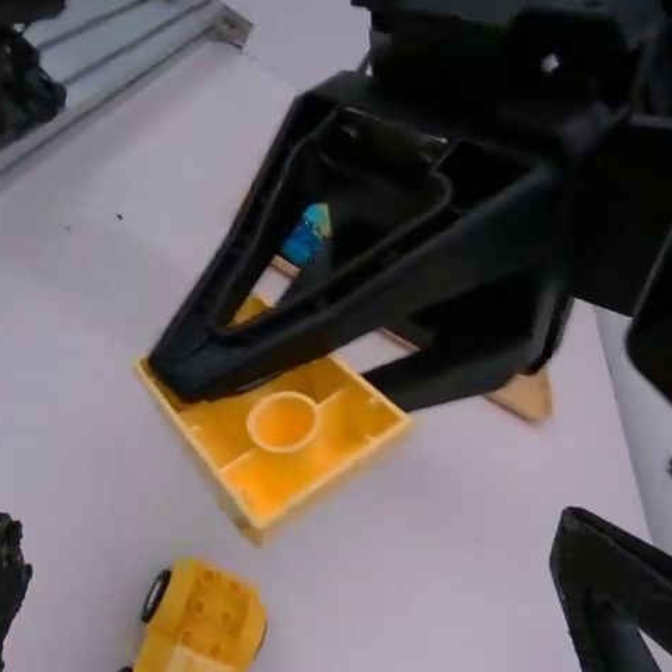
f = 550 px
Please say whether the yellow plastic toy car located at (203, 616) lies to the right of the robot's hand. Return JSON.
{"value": false}
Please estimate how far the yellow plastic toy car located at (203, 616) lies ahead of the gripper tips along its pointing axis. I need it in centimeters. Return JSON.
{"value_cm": 11.8}
